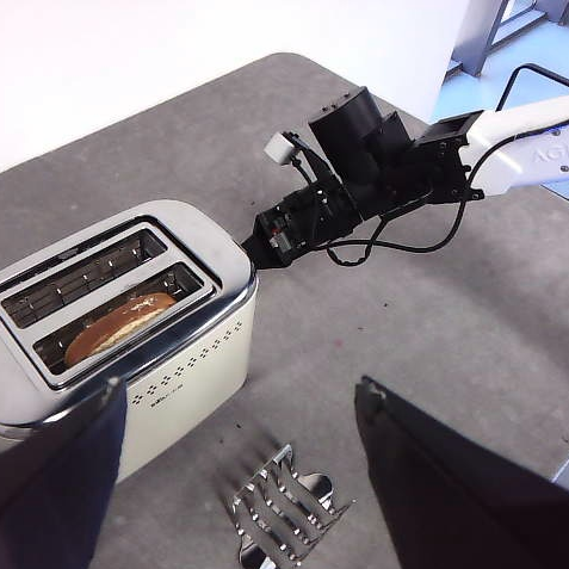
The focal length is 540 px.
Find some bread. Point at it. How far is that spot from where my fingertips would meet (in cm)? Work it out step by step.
Where the fingertips would meet: pixel (242, 396), depth ≈ 13.3 cm
Bread: pixel (127, 319), depth ≈ 42.3 cm
Forward = object depth - fingertip depth = 42.3 - 13.3 = 29.0 cm
Right of the fingertips ≈ -9.0 cm
Down from the fingertips ≈ -0.2 cm
Total distance = √(forward² + right² + down²) = √(29.0² + (-9.0)² + (-0.2)²) = 30.4 cm
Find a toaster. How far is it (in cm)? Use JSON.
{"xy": [4, 333], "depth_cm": 41.5}
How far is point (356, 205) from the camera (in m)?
0.547
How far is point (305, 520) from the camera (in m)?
0.509
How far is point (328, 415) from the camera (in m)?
0.583
